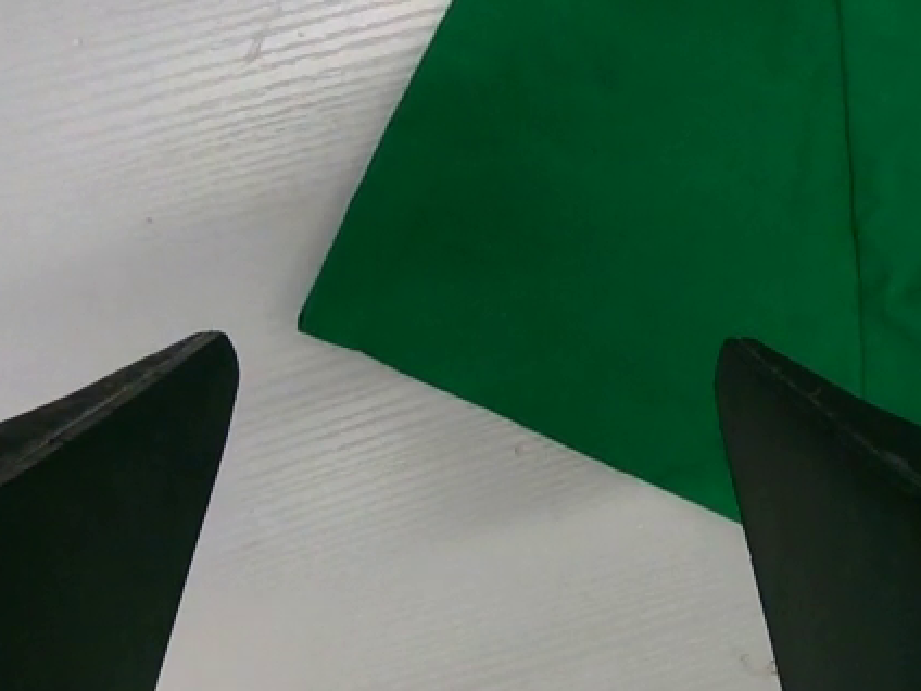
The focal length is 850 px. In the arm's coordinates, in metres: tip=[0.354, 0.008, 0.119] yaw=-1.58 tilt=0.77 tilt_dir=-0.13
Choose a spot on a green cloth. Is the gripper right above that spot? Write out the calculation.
Green cloth: at (869, 114)
Where the gripper would land: (446, 274)
Error right in the picture ~ 0.127 m
Error up in the picture ~ 0.048 m
Picture right, in the arm's axes = (cos(yaw), sin(yaw)) = (cos(-1.58), sin(-1.58)) = (-0.009, -1.000)
Picture up, in the arm's axes = (-sin(yaw), cos(yaw)) = (1.000, -0.009)
Move = error right * picture right + error up * picture up = 0.127 * (-0.009, -1.000) + 0.048 * (1.000, -0.009) = (0.047, -0.127) m
New position = tip + move = (0.354, 0.008) + (0.047, -0.127) = (0.401, -0.119) m
Distance to move = sqrt(0.047**2 + (-0.127)**2) = 0.135 m
Lined up (within 0.02 m)? 0.135 >= 0.02, so no
